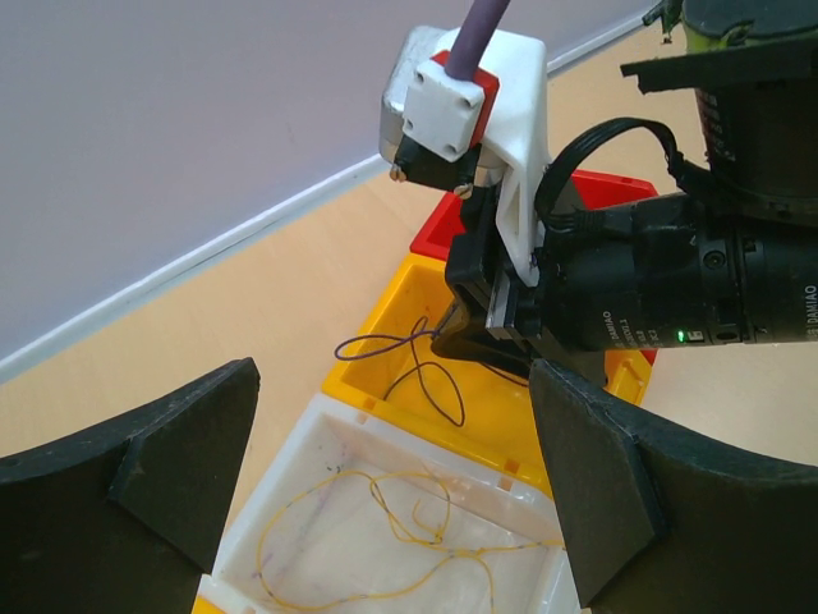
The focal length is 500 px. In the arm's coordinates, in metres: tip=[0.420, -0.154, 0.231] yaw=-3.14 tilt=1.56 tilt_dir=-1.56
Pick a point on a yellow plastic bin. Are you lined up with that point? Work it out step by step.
Yellow plastic bin: pixel (499, 434)
Where the gripper would land if it went straight down: (459, 544)
Error right in the image ~ 0.032 m
Error up in the image ~ 0.070 m
Image right, in the arm's axes = (cos(yaw), sin(yaw)) = (cos(-3.14), sin(-3.14)) = (-1.000, -0.002)
Image up, in the arm's axes = (-sin(yaw), cos(yaw)) = (0.002, -1.000)
Move = error right * image right + error up * image up = 0.032 * (-1.000, -0.002) + 0.070 * (0.002, -1.000) = (-0.032, -0.070) m
New position = tip + move = (0.420, -0.154) + (-0.032, -0.070) = (0.388, -0.224) m
Length of the move = sqrt((-0.032)**2 + (-0.070)**2) = 0.077 m
Lined up (within 0.02 m)? 0.077 >= 0.02, so no
